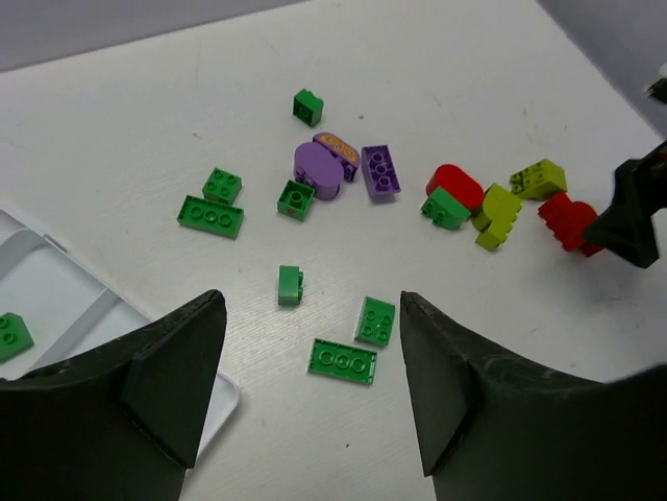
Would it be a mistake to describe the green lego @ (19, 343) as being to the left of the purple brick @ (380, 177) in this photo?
no
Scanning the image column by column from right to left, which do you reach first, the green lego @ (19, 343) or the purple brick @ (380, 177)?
the purple brick
